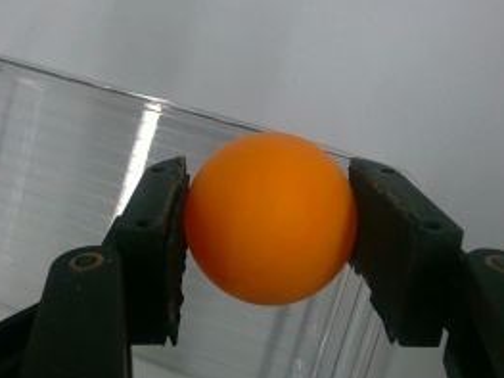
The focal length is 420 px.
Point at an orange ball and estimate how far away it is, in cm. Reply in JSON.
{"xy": [269, 210], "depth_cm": 7.5}
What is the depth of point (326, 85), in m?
0.235
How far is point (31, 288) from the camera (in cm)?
27.0
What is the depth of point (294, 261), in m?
0.075
